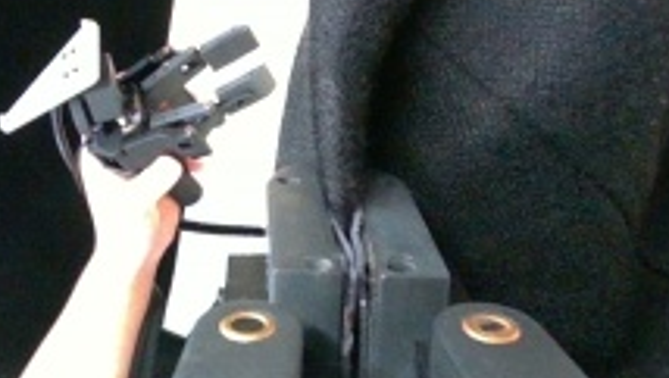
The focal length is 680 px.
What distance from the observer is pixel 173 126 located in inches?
17.77

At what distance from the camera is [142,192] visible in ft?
1.534

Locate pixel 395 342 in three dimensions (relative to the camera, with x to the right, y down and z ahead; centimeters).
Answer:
(0.7, 1.8, 8.3)

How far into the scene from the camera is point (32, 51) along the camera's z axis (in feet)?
3.903

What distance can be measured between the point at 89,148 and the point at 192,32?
10.15 inches

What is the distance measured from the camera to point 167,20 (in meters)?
1.313

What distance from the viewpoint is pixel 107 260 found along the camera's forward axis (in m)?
0.504

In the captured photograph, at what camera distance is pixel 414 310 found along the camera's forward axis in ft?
0.267

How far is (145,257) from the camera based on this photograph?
506mm

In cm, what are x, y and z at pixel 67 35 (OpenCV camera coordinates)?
(-49.7, -28.4, 121.4)

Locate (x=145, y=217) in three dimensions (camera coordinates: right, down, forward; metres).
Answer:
(-0.138, 0.021, 0.485)

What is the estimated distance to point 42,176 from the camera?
127.9 centimetres

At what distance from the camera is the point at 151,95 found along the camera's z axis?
1.596 ft
